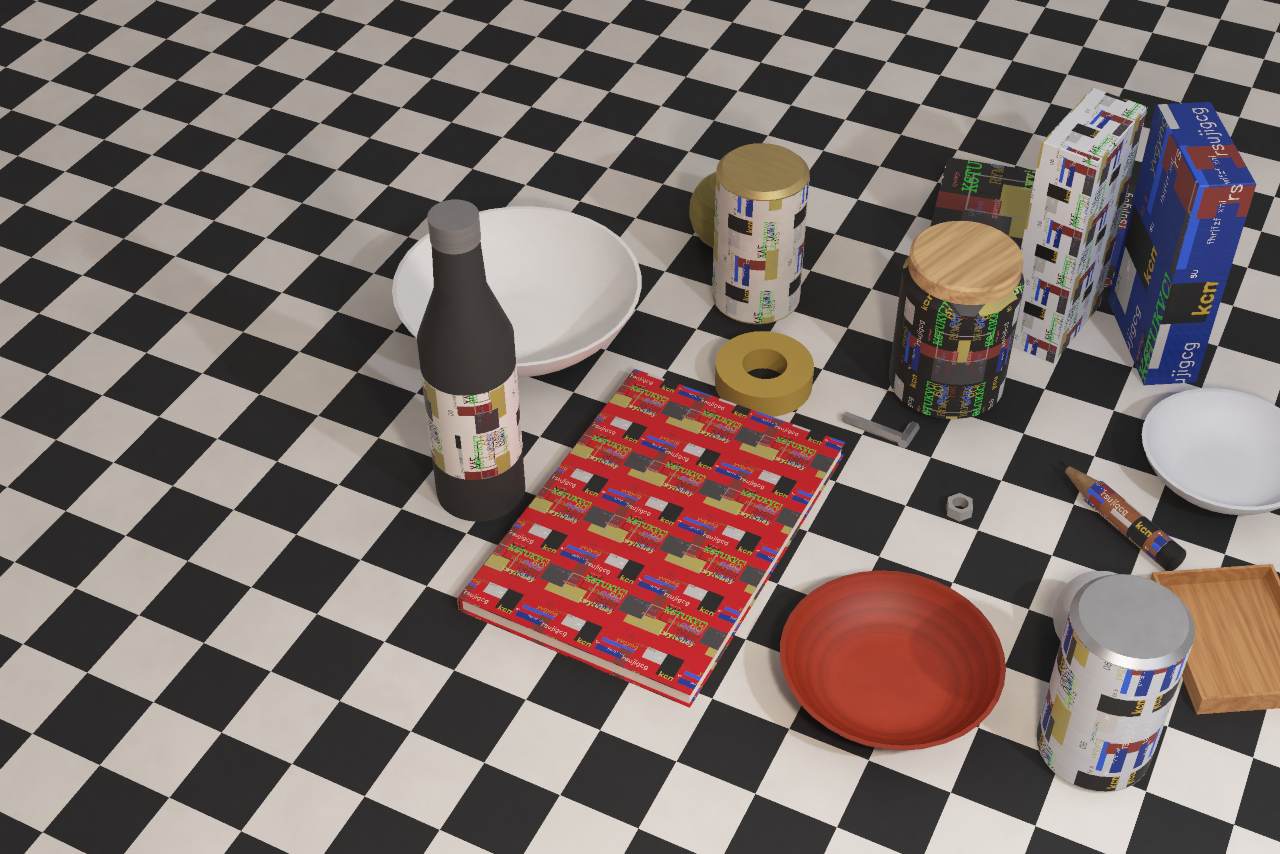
How far is the bottle at pixel (469,375) from where the picture was taken? No need to be exact.

Around 104 cm

Using depth, how far is the bottle at pixel (469,375) from the nut at pixel (962,502)? No need to be exact.

Around 34 cm

What's the depth of the bowl at pixel (1217,449) in this frame? No need to be exact.

Around 117 cm

Depth to the marker at pixel (1128,520), please. No need to be exact.

Around 111 cm

What distance separates the surface at (891,434) from the camera? No need to be exact.

Around 118 cm

